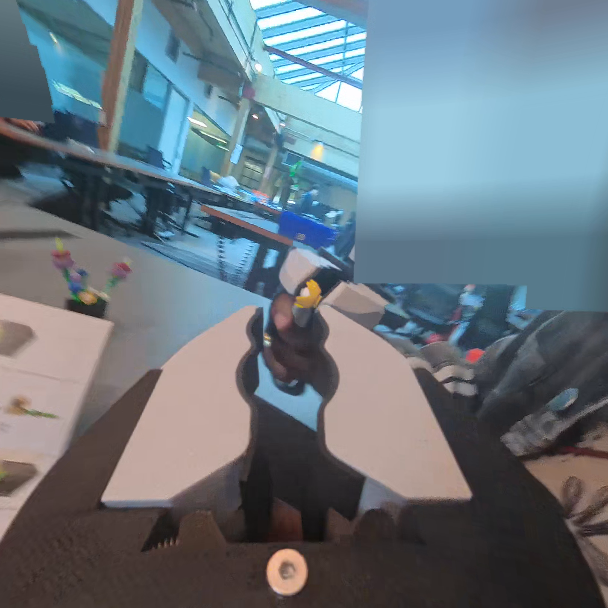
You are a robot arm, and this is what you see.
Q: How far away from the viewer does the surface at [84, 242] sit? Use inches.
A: Approximately 27.1 in
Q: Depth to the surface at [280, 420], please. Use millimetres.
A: Approximately 311 mm
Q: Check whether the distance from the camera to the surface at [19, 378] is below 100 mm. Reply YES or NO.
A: NO
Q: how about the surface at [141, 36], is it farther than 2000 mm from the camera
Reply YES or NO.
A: YES
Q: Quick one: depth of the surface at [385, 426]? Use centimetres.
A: Approximately 7.5 cm
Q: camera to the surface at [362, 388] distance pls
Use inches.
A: Approximately 3.4 in
